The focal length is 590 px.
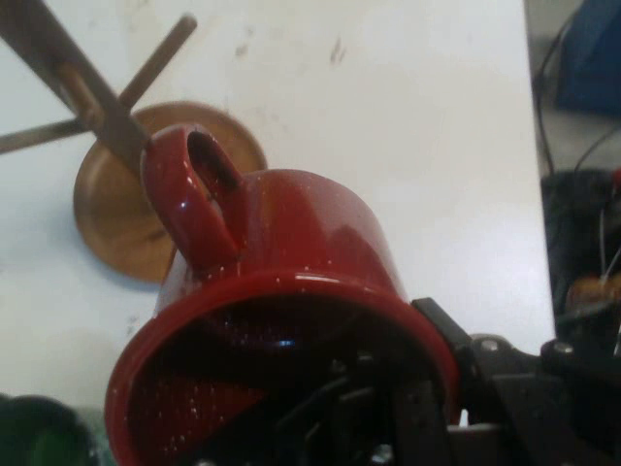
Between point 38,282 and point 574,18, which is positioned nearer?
point 38,282

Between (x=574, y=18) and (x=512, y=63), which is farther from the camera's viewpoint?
(x=574, y=18)

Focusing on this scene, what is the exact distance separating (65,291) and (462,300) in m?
0.300

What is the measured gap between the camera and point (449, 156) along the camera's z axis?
468 millimetres

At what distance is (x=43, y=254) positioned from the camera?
0.463m

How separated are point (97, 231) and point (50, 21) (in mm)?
225

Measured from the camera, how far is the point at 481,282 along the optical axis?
0.435 metres

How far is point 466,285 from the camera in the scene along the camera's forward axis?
43.5cm

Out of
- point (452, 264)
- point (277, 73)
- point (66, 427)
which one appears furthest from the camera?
point (277, 73)

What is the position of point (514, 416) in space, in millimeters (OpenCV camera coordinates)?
(36, 32, 104)

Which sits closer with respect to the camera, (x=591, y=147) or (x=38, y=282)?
(x=38, y=282)

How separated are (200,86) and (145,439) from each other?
1.282ft

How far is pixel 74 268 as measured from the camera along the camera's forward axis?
45.9 cm

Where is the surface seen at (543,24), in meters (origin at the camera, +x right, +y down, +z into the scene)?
(0.485, -0.433, 1.236)

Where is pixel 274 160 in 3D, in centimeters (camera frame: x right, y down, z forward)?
(-3.0, -5.8, 47.6)

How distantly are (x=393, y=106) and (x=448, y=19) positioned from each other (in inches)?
3.74

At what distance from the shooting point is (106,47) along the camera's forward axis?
51.4 cm

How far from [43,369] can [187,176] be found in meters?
0.373

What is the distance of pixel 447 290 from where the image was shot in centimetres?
43.4

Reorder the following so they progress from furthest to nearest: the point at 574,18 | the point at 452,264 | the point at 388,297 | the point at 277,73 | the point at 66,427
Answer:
the point at 574,18 > the point at 277,73 > the point at 452,264 > the point at 66,427 > the point at 388,297

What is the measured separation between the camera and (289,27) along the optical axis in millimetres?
511

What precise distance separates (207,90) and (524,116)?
0.857ft

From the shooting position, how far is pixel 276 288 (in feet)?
0.404
